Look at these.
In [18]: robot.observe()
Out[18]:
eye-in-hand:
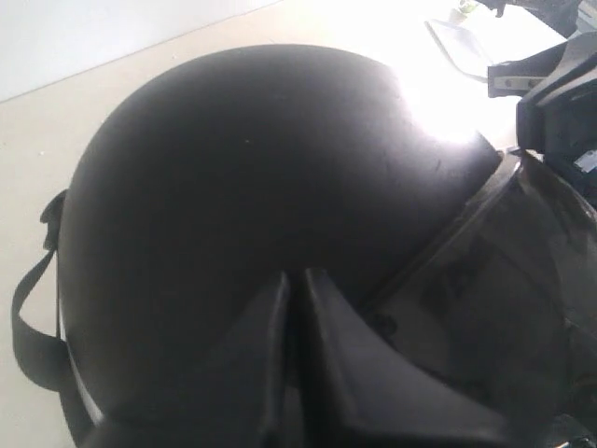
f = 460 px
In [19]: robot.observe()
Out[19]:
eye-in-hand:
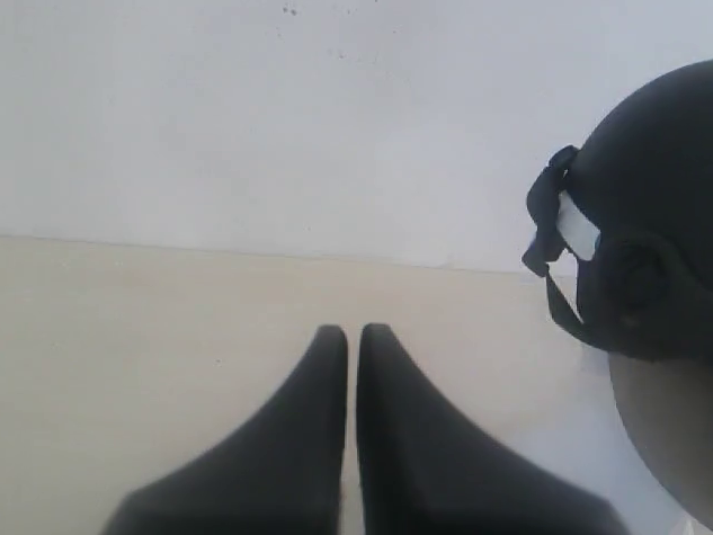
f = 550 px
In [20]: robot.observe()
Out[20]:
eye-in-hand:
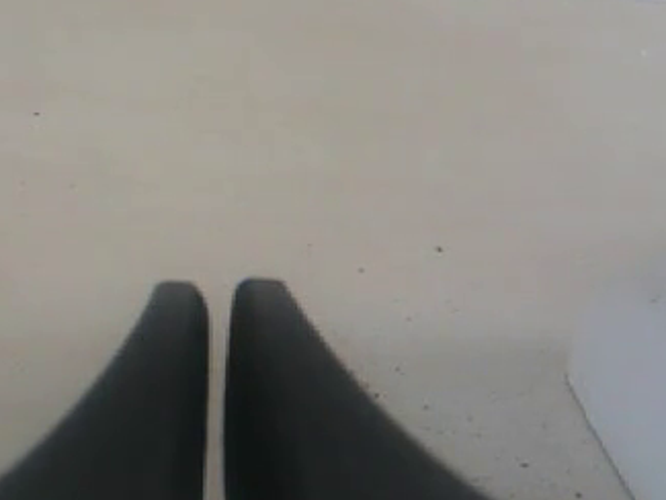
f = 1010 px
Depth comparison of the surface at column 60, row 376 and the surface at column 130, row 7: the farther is the surface at column 130, row 7.
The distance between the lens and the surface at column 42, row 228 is 40 centimetres.
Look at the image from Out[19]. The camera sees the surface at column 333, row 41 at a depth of 60 centimetres.
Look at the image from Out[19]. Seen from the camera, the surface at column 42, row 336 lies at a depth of 54 centimetres.
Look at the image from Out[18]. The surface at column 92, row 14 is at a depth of 57 centimetres.
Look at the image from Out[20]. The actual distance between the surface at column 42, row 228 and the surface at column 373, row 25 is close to 30 centimetres.
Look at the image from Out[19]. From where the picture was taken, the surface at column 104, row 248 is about 69 centimetres away.
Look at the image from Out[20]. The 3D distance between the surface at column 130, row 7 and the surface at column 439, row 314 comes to 28 centimetres.
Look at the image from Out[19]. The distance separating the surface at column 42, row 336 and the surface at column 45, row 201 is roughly 19 centimetres.
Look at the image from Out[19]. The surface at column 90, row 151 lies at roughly 63 centimetres from the camera.
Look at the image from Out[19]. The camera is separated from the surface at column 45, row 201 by 65 centimetres.
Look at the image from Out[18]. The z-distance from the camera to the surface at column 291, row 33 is 87 centimetres.
